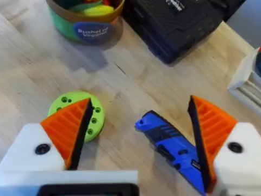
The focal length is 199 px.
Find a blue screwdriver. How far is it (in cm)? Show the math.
Position in the image: (172, 148)
Opposite edges: (168, 161), (188, 140)
Size in pixels = sqrt((188 - 168)^2 + (161 - 140)^2) = 29 px
Physical size ≈ 4.9 cm
Depth = focal length * physical size / size in pixels = 199 * 4.9 / 29 = 33.6 cm
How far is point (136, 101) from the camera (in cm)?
38.1
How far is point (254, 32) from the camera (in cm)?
123.1
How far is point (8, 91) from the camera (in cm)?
33.0
